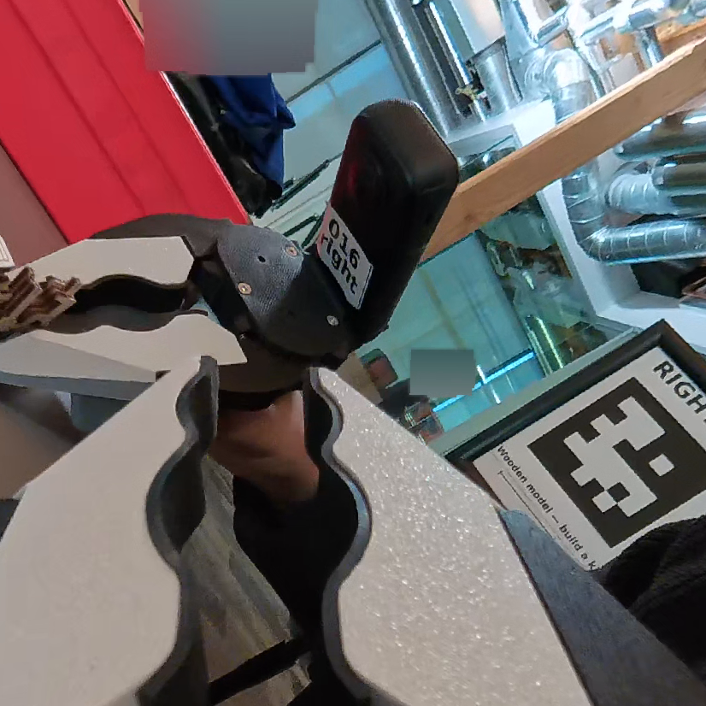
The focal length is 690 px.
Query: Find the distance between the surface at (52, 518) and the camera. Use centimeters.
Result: Close to 8.5 centimeters.
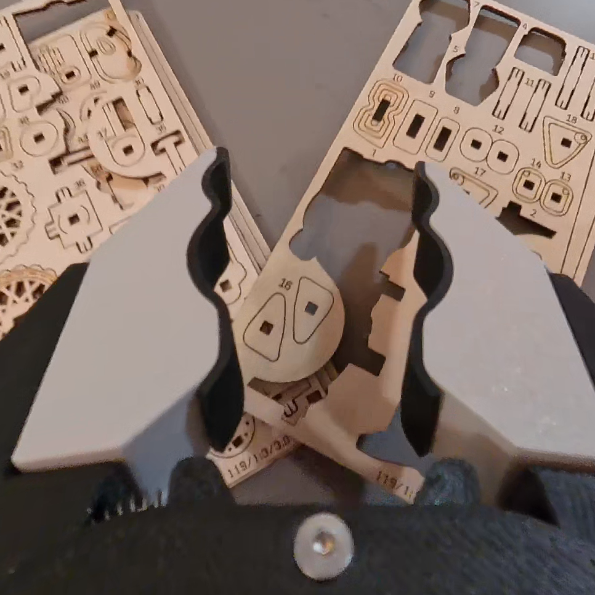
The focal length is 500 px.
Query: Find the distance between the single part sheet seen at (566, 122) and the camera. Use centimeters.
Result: Close to 15.7 centimeters.
